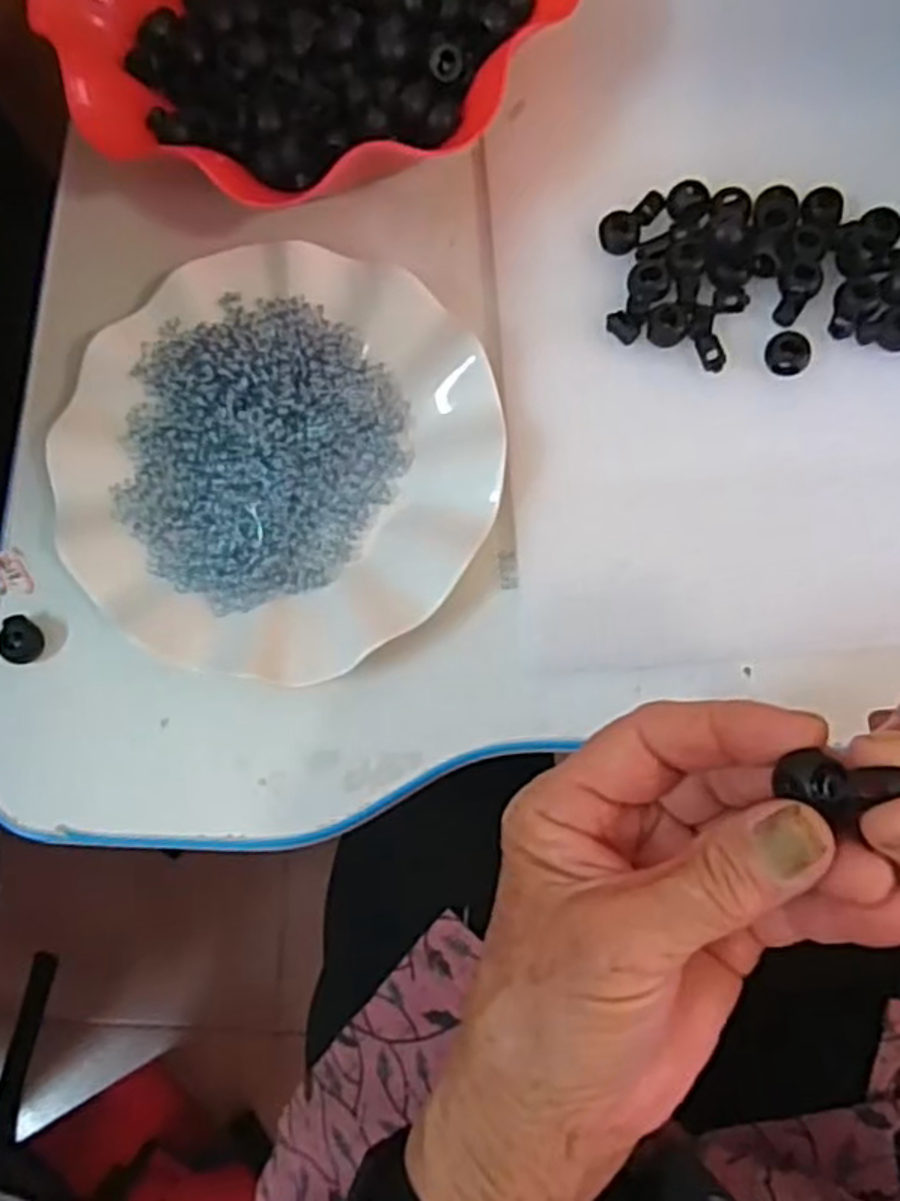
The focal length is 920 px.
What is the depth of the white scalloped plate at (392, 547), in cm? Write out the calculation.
Opposite edges: (46, 463), (506, 463)
Actual size: about 18.8 cm
Size in the image = 506 - 46 = 460 px
Distance from the camera = focal length * actual size / size in the image = 920 * 18.8 / 460 = 37.6 cm
